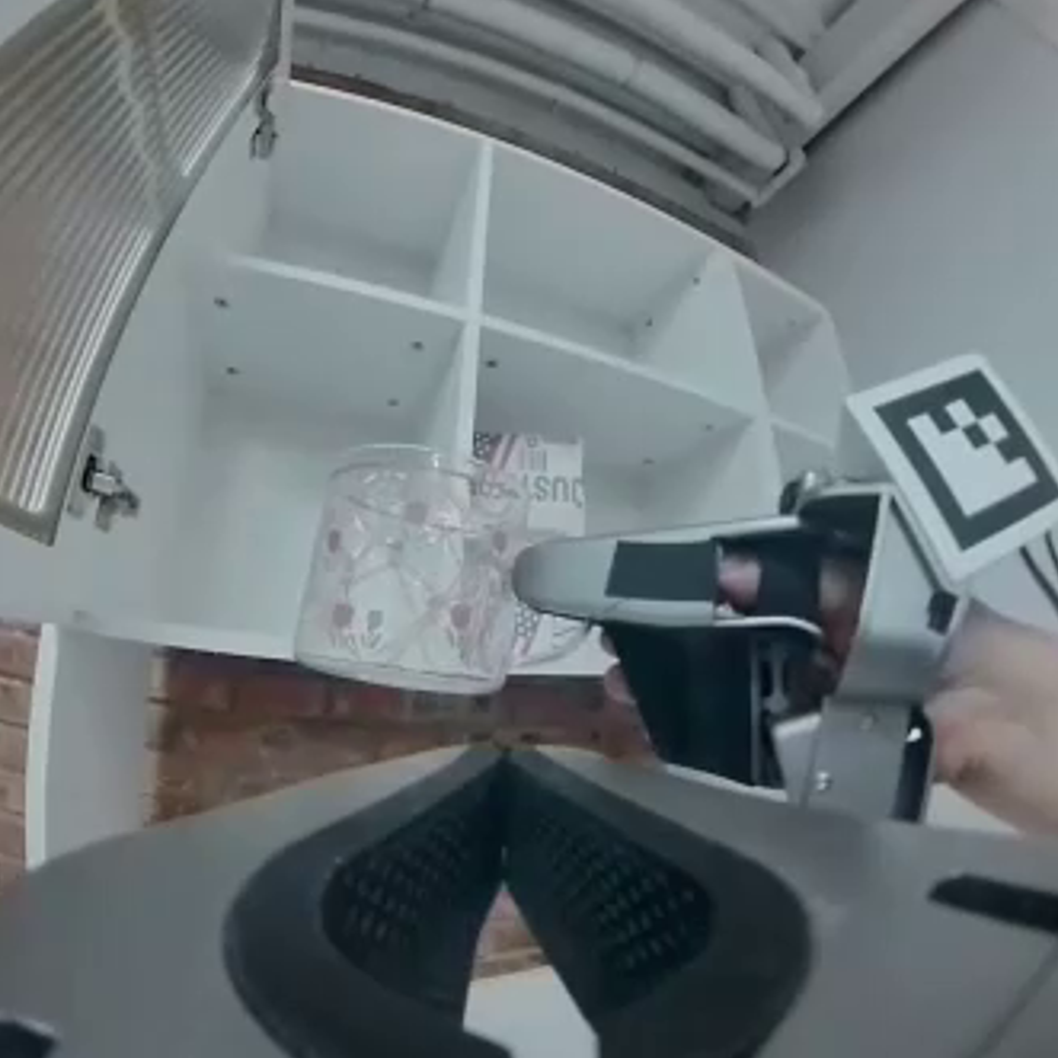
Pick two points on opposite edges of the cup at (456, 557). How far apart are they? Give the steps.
Physical span ≈ 8.5 cm
Edges: (428, 689), (478, 461)
Span in the image = sqrt((478 - 428)^2 + (689 - 461)^2) = 233 px
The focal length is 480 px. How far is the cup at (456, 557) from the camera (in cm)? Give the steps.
Distance = focal length * physical span / span in the image = 480 * 8.5 / 233 = 17.5 cm
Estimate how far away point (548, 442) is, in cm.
56.5
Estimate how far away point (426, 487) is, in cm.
17.2
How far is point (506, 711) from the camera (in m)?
0.675
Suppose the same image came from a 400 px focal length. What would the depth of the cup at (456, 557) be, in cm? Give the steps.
Distance = focal length * physical span / span in the image = 400 * 8.5 / 233 = 14.6 cm
